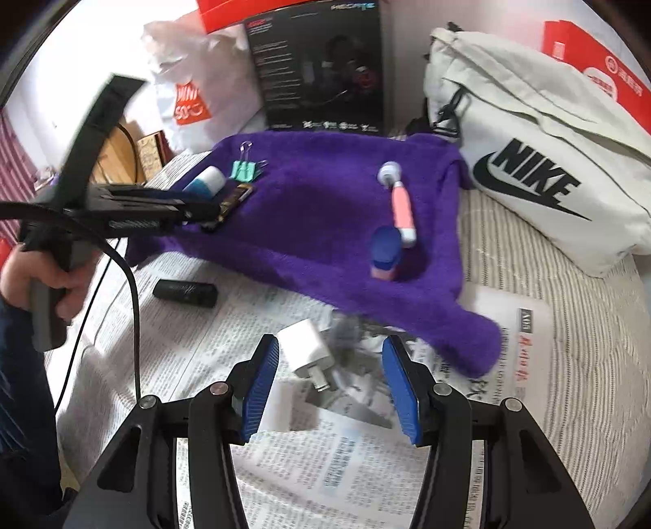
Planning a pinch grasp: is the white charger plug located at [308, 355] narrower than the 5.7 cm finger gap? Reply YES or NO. YES
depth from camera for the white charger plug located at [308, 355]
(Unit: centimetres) 14.4 cm.
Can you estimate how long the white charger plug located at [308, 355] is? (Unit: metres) I'd guess 0.046 m.
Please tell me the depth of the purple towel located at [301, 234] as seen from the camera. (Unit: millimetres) It's roughly 231 mm from the lens.
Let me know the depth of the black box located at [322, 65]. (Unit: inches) The black box located at [322, 65] sits about 10.4 in away.
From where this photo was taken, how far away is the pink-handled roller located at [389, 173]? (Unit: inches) I'd say 9.6 in.
